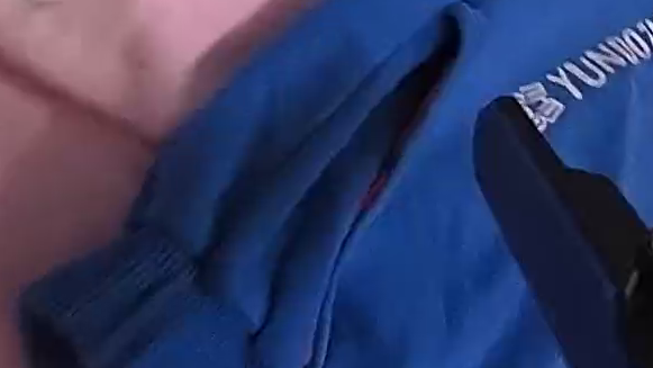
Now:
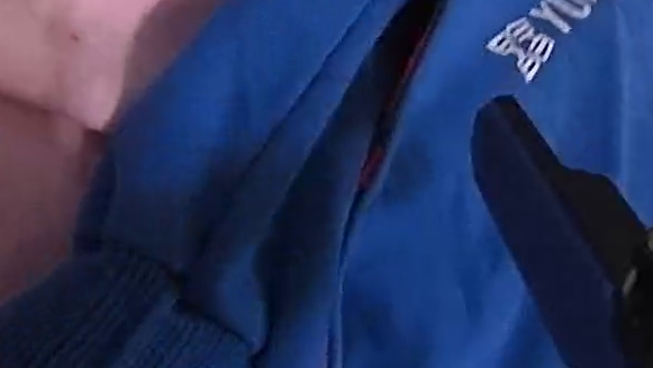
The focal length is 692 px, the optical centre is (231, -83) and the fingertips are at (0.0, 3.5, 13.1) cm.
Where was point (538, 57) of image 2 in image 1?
[547, 118]
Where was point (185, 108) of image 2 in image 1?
[222, 128]
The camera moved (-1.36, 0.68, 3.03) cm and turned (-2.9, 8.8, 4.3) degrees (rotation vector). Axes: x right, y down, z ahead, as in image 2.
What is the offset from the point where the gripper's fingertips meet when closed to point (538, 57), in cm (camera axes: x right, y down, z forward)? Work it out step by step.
Same point in image 1: (547, 118)
Lens distortion: too large to triangulate
Depth by eye ≈ 16.4 cm
Right of the camera ≈ 8.0 cm
Down from the camera ≈ 3.6 cm
Offset = (right, down, depth) - fingertips = (8.0, 3.6, 16.4) - (0.0, 3.5, 13.1) = (8.0, 0.1, 3.3) cm
Between the fingers? no
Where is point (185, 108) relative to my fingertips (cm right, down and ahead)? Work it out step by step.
Same point in image 1: (222, 128)
Lens distortion: small
With the camera's turn undone = (222, 128) rotated by (2.9, -8.8, -4.3) degrees = (130, 97)
Parallax in x = 130 - 185 = -55 px
Pixels from centre = 130 - 231 = -101 px
Depth = (focal length * move right - pixels from centre * move ahead) / parallax = (692 * (-1.36) - (-101) * 3.03) / (-55) = (-941.12 - (-306.03)) / (-55) = -635.09 / (-55) = 11.5 cm
Right of the camera = (x - centre x) * depth / focal length = (185 - 231) * 11.5 / 692 = -0.8 cm
Down from the camera = (y - centre y) * depth / focal length = (108 - (-83)) * 11.5 / 692 = 3.2 cm
Offset = (right, down, depth) - fingertips = (-0.8, 3.2, 11.5) - (0.0, 3.5, 13.1) = (-0.8, -0.3, -1.6) cm
Between the fingers? yes
